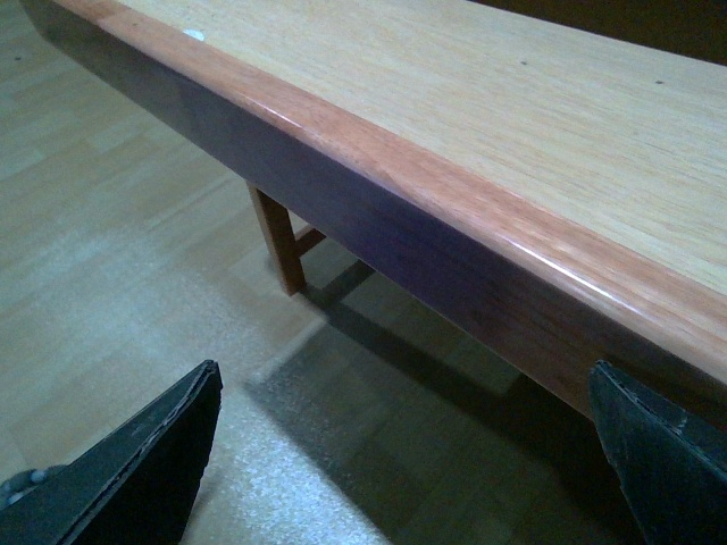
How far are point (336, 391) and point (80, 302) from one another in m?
0.626

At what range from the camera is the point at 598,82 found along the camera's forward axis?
0.194 meters

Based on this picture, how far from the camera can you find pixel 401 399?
82.1 centimetres

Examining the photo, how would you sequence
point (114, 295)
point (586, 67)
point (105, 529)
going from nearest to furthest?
point (105, 529), point (586, 67), point (114, 295)

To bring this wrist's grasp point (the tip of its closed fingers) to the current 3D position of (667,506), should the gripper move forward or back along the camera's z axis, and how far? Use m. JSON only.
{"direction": "back", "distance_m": 0.022}

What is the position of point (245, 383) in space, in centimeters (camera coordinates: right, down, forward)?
(-22.3, 19.9, 85.4)

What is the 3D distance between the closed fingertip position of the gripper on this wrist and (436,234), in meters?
0.043

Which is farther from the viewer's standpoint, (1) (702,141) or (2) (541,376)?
(1) (702,141)

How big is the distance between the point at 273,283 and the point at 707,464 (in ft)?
3.148

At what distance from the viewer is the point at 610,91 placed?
189 millimetres

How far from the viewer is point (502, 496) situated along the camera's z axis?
0.716 meters

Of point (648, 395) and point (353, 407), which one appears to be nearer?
point (648, 395)

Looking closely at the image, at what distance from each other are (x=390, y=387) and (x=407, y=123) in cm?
70.5

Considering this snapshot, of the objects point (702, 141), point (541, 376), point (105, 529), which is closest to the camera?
point (105, 529)

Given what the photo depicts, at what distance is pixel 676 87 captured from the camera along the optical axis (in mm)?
187

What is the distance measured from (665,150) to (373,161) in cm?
11.1

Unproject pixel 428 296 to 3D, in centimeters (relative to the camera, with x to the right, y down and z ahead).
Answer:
(2.1, 0.6, 14.6)

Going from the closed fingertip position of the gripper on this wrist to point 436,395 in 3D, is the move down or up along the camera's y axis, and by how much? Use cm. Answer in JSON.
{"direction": "down", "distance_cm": 19.2}

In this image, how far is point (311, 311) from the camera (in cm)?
94.4

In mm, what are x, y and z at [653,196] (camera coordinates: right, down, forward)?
(95, -27, 147)

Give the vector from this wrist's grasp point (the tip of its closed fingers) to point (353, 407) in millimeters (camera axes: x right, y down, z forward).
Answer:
(-26, 211, 716)

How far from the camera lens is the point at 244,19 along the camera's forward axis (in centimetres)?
25.2

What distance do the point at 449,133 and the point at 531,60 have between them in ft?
0.235

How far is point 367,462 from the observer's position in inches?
29.81

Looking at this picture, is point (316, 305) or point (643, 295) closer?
point (643, 295)

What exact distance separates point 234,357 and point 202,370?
0.838 meters

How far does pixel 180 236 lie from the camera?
3.634 feet
